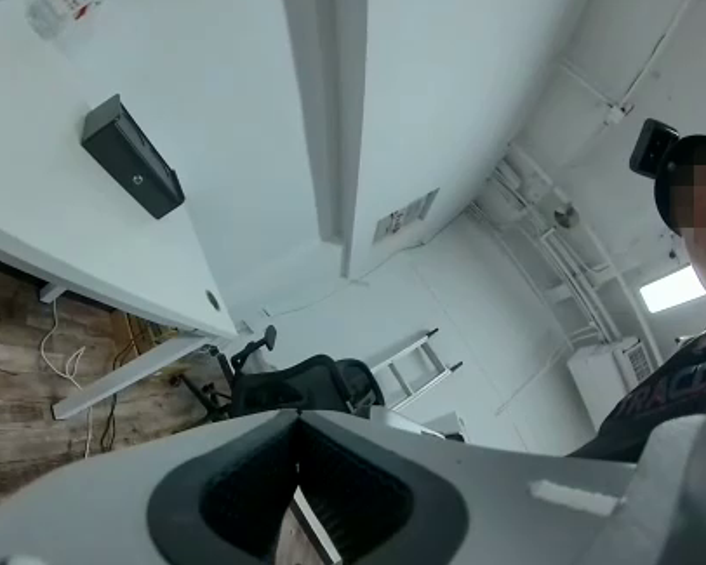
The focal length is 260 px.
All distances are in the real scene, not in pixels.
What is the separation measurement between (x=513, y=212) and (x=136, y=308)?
9.071 ft

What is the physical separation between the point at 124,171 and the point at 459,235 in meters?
2.709

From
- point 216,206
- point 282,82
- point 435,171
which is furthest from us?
point 435,171

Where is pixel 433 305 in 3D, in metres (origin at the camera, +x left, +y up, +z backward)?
(-0.710, -0.195, -2.326)

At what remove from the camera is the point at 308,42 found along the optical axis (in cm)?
62.0

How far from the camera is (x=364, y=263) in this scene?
6.933ft

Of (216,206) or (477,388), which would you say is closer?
(216,206)

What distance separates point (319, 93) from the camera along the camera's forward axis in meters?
0.804

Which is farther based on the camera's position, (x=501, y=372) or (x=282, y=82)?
(x=501, y=372)

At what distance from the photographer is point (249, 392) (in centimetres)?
114.9

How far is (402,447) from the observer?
79mm

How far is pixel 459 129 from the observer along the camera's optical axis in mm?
1292

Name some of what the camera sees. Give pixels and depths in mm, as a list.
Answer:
- box (133, 160): 335 mm

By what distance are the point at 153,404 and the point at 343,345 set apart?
1444 mm

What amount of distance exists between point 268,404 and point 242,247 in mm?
803

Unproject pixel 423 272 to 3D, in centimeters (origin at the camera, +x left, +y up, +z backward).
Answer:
(-64.2, 9.5, -242.9)

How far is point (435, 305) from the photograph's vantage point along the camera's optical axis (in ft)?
7.636

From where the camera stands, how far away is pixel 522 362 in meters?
2.211
